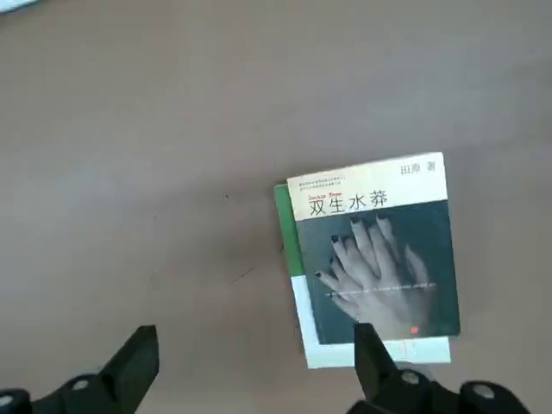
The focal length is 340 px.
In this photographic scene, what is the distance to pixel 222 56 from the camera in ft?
1.384

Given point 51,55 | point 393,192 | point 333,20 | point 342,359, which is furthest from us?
point 51,55

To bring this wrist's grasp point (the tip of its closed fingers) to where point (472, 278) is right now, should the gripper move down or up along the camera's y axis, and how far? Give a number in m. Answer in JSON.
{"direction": "down", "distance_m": 0.033}

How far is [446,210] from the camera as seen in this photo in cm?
35.0

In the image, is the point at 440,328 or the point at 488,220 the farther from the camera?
the point at 488,220

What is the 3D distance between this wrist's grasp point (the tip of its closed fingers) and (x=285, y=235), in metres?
0.249

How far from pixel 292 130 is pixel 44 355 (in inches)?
21.43

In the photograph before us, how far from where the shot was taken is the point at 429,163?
1.121 feet

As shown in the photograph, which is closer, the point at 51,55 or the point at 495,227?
the point at 495,227

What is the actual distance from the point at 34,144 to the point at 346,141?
447 millimetres

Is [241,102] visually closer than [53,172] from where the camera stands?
Yes

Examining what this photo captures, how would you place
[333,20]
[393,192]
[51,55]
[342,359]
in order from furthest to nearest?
1. [51,55]
2. [342,359]
3. [333,20]
4. [393,192]

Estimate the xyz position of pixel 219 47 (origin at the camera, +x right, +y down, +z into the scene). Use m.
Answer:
(-0.073, -0.205, 0.421)

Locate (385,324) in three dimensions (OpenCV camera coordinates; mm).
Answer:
(128, 137, 392)

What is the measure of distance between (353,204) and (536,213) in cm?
22.6

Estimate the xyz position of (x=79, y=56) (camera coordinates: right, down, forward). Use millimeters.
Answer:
(-270, -208, 453)

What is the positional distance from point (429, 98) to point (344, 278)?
235mm

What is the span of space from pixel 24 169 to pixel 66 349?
29.4cm

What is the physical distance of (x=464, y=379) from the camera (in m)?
0.441

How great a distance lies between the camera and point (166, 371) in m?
0.514

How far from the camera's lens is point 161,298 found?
1.623 feet

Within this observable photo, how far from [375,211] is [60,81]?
0.459 meters

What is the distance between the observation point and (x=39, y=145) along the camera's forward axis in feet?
1.590

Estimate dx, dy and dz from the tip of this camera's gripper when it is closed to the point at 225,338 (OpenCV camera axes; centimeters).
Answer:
(-6.7, 13.6, 33.2)

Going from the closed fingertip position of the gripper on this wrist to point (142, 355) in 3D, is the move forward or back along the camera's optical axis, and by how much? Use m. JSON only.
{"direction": "back", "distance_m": 0.031}

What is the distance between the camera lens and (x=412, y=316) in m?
0.384

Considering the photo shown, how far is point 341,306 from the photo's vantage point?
1.307 feet
